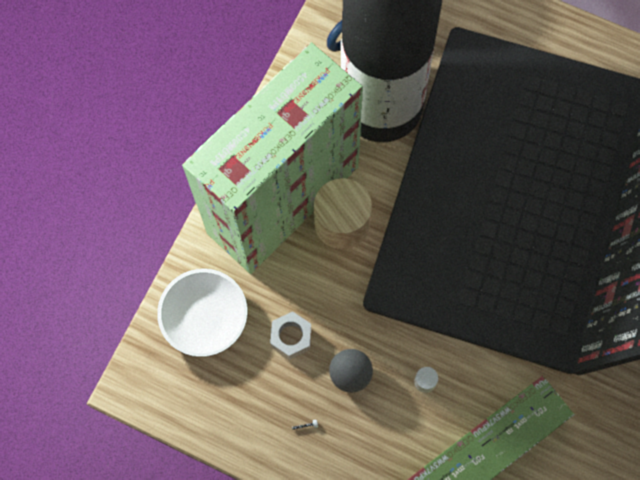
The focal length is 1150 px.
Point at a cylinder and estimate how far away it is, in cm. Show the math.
Position in the image: (342, 213)
Opposite edges: (343, 179), (343, 248)
Span in the image = 248 − 179 = 69 px
True span ≈ 7.2 cm
Depth = focal length × true span ÷ span in the image = 1150 × 7.2 ÷ 69 = 120.0 cm
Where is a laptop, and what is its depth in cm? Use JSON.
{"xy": [520, 209], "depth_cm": 118.1}
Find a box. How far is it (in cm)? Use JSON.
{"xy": [277, 157], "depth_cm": 99.7}
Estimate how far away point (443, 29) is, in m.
1.257
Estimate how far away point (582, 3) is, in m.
1.700
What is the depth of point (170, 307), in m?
1.155
